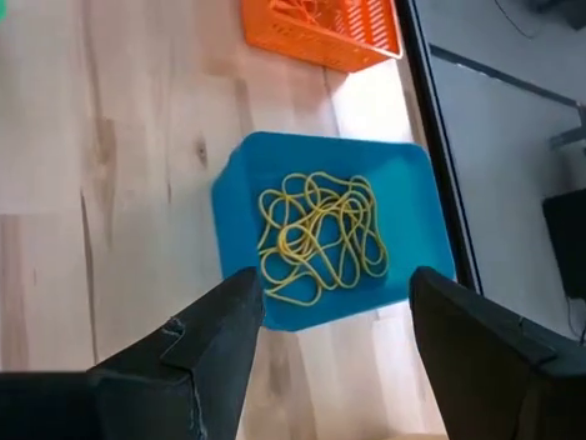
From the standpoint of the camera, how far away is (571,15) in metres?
3.452

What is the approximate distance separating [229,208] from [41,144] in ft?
0.392

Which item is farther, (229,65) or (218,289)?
(229,65)

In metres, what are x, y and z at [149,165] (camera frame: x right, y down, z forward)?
(-0.100, -0.038, 0.286)

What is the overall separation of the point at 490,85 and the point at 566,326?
1466mm

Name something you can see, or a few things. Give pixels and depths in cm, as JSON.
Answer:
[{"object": "blue basket", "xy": [407, 184], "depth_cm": 36.5}]

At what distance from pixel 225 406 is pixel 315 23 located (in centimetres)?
40.5

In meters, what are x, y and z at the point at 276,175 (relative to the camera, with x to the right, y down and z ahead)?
(-0.013, -0.036, 0.334)

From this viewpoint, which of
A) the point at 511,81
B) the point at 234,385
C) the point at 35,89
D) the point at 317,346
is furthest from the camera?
the point at 511,81

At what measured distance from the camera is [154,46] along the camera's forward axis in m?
0.308

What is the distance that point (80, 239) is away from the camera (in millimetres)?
252

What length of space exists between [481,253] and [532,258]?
1.605 ft

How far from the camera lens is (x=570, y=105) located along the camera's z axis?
10.003 feet

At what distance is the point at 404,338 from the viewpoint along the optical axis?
1.246 ft

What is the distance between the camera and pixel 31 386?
0.114 feet

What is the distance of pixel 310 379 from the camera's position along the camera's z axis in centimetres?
31.7

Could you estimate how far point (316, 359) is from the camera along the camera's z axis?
32.4 centimetres

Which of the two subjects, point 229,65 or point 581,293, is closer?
point 229,65
